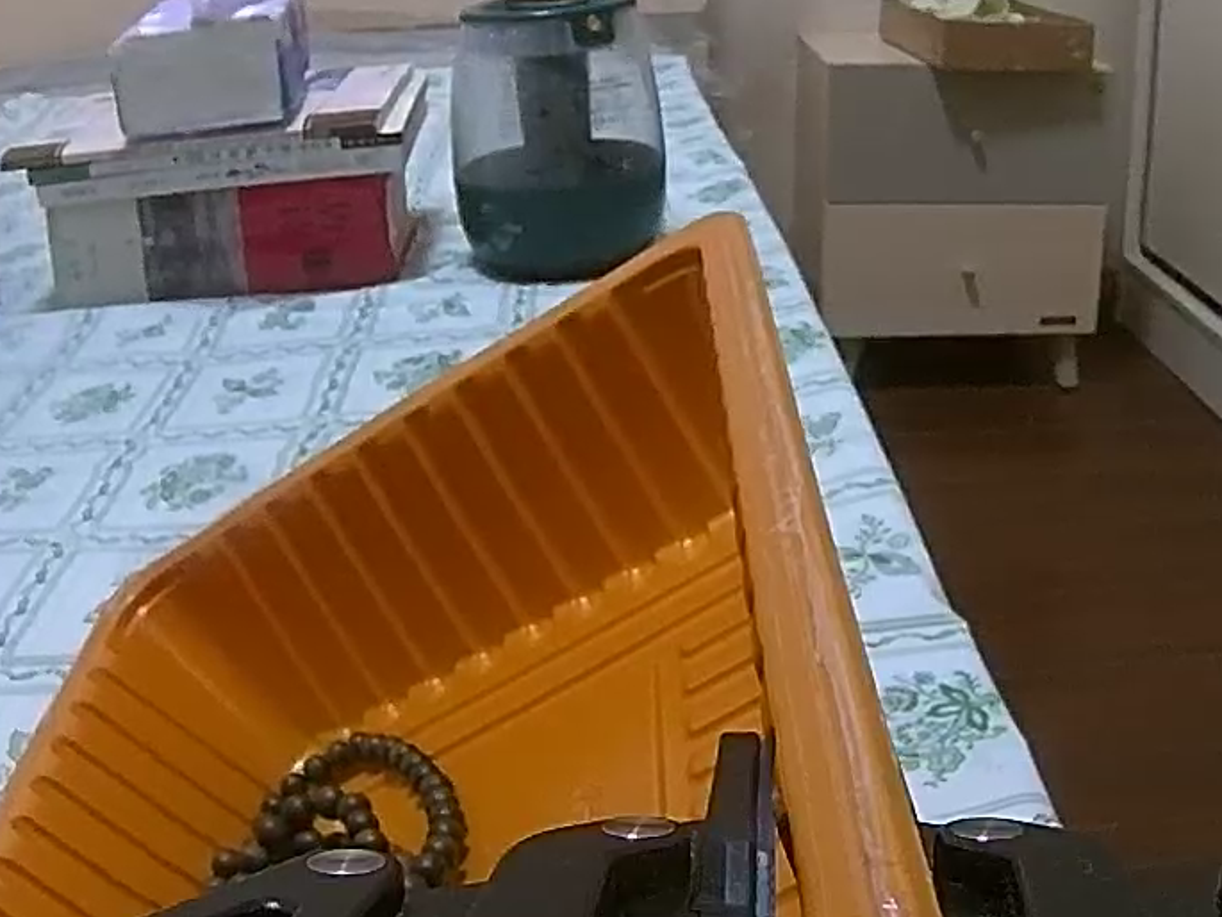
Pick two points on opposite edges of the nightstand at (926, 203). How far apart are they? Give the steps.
Actual span ≈ 42.2 cm
Opposite edges: (798, 184), (1103, 230)
Span in the image = sqrt((1103 - 798)^2 + (230 - 184)^2) = 308 px
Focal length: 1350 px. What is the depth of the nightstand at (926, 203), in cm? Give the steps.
Depth = focal length * actual span / span in the image = 1350 * 42.2 / 308 = 185.0 cm
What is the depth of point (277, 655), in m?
0.35
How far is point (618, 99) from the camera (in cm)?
73.5
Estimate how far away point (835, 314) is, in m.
1.83
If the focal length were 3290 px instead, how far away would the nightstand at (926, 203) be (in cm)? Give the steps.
Depth = focal length * actual span / span in the image = 3290 * 42.2 / 308 = 450.8 cm
